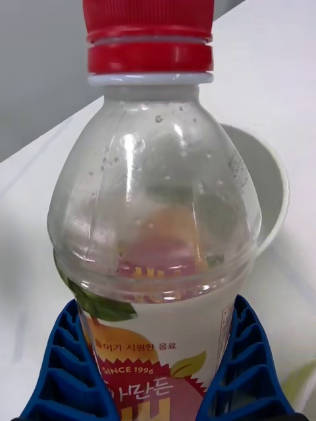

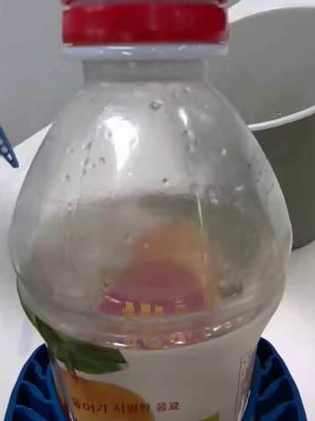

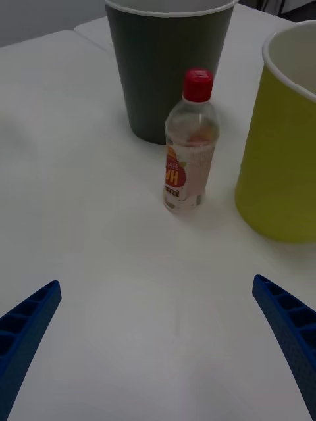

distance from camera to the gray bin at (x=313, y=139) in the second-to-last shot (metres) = 0.286
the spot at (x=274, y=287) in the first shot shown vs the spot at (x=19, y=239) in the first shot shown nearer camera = spot at (x=274, y=287) in the first shot shown
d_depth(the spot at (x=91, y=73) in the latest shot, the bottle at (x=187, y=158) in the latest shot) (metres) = 0.362
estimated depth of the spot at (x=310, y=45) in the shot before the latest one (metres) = 0.386
